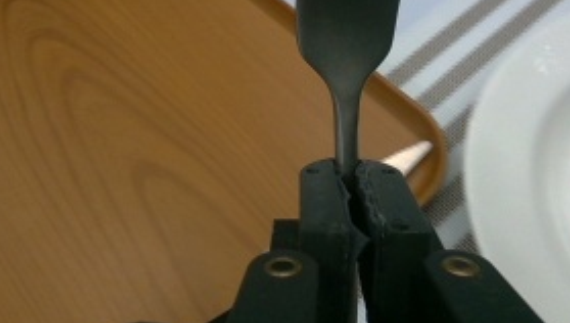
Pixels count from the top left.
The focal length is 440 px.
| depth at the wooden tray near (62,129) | 25.7 cm |
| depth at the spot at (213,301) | 19.7 cm |
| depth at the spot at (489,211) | 16.8 cm |
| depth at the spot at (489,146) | 18.1 cm |
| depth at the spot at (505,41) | 24.6 cm |
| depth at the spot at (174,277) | 20.6 cm |
